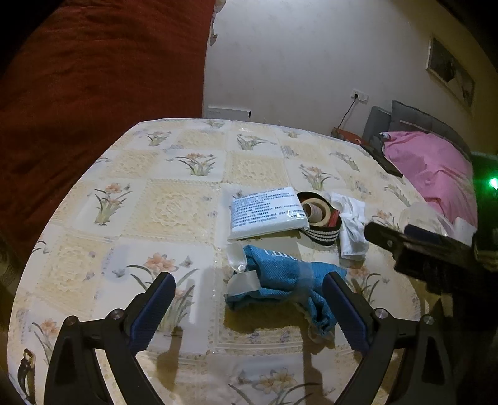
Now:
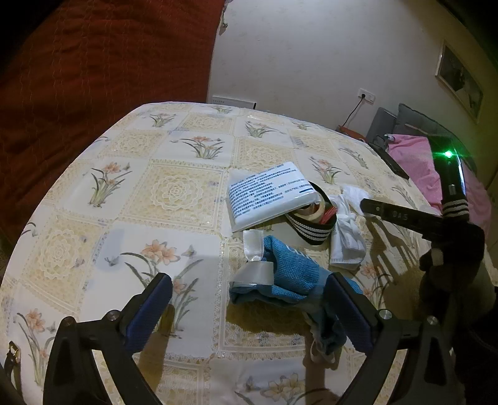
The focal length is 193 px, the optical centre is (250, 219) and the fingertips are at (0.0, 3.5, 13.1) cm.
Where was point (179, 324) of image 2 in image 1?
[178, 325]
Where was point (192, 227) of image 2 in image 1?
[189, 240]
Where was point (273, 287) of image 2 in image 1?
[261, 290]
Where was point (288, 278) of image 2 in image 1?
[273, 279]
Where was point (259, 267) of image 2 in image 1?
[247, 276]
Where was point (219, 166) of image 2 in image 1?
[212, 182]
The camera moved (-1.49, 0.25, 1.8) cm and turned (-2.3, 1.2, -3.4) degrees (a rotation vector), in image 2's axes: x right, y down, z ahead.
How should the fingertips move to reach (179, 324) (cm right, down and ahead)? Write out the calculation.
Same point in image 1: (178, 325)
Lens distortion: too large to triangulate
Depth by eye: about 11.3 cm
Right of the camera: about -4.9 cm
Down from the camera: about 7.3 cm
From the fingertips = (right, down, depth) - fingertips = (-4.9, 7.3, 11.3) - (0.0, 3.5, 13.1) = (-4.9, 3.8, -1.8) cm
Between the fingers? no
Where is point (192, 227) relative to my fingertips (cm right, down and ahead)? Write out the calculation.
Same point in image 1: (189, 240)
Lens distortion: small
Corrected for the turn = (189, 240) rotated by (2.3, -1.2, 3.4) degrees = (184, 229)
Shift in x = 184 - 192 = -8 px, too small to triangulate
Depth by eye: about 17.1 cm
Right of the camera: about -5.3 cm
Down from the camera: about 0.7 cm
From the fingertips = (right, down, depth) - fingertips = (-5.3, 0.7, 17.1) - (0.0, 3.5, 13.1) = (-5.3, -2.8, 4.0) cm
Between the fingers? no
